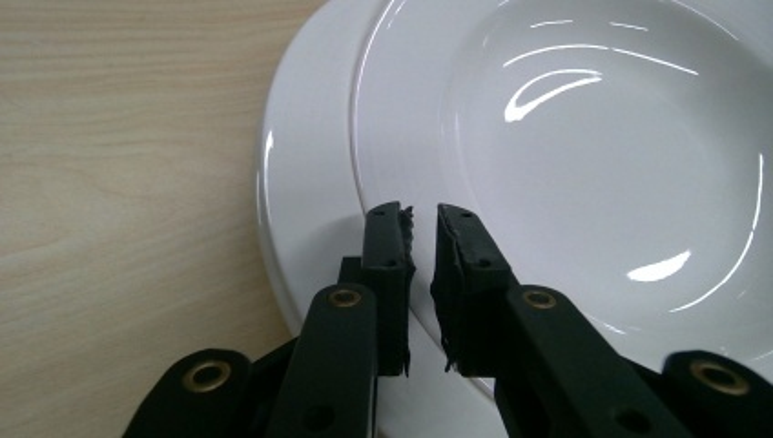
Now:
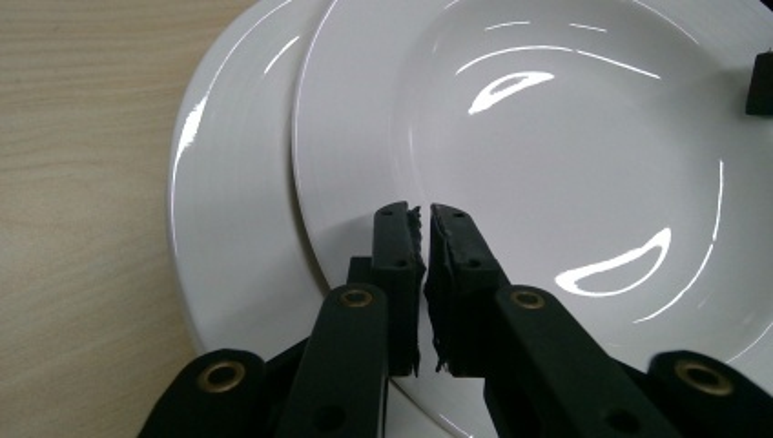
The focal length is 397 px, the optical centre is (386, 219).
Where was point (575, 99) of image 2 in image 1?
[620, 99]
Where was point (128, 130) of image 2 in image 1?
[203, 113]
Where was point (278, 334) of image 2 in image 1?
hidden
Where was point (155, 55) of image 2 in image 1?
[226, 45]
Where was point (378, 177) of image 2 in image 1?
[436, 165]
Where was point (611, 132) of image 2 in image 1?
[654, 132]
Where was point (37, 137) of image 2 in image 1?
[127, 117]
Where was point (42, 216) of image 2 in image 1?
[133, 187]
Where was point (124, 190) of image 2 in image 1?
[201, 168]
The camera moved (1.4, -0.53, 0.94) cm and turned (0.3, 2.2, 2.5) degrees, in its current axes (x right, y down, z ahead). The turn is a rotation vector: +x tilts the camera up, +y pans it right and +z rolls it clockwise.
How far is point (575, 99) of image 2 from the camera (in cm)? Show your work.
In image 1: (620, 99)
Lens distortion: small
Corrected for the turn = (620, 99) rotated by (-0.3, -2.2, -2.5) degrees = (594, 94)
Disparity in x = 594 - 575 = 19 px
Pixels from centre = 594 - 386 = 208 px
Depth = (focal length * move right - pixels from centre * move ahead) / disparity = (397 * 1.4 - 208 * 0.94) / 19 = (555.8 - 195.52) / 19 = 360.28 / 19 = 19.0 cm
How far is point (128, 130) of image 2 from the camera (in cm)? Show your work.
In image 1: (203, 113)
Lens distortion: small
Corrected for the turn = (203, 113) rotated by (-0.3, -2.2, -2.5) degrees = (180, 122)
Disparity in x = 180 - 128 = 52 px
Pixels from centre = 180 - 386 = -206 px
Depth = (focal length * move right - pixels from centre * move ahead) / disparity = (397 * 1.4 - (-206) * 0.94) / 52 = (555.8 - (-193.64)) / 52 = 749.44 / 52 = 14.4 cm
